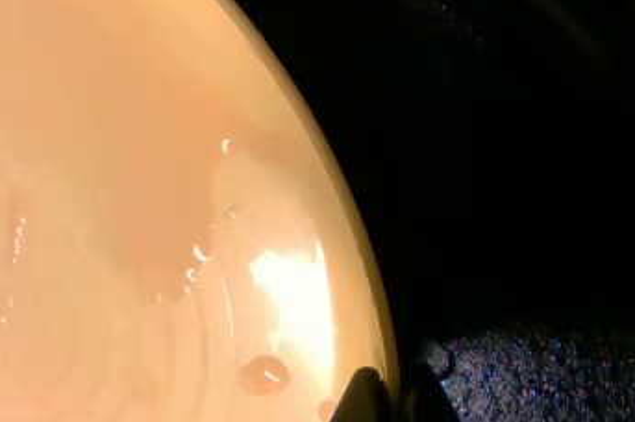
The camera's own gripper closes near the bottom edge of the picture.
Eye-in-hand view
**how much left or right till im lined up with the wet yellow plate at (x=34, y=197)**
6.5 cm to the left

**How should the TCP move vertically in its camera image, up or down, to point straight at the wet yellow plate at (x=34, y=197)?**
up

**How far does the arm still need to advance before the fingertips are even with the wet yellow plate at (x=34, y=197)?**
3.0 cm

